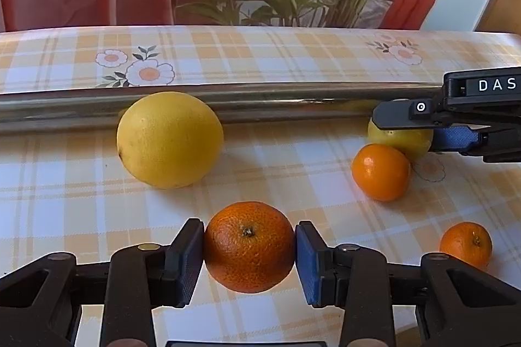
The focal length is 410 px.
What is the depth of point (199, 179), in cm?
23.6
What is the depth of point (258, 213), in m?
0.148
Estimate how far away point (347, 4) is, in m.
0.711
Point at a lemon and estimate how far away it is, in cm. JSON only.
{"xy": [171, 136], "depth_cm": 21.2}
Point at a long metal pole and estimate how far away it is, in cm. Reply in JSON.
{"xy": [77, 109], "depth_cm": 24.5}
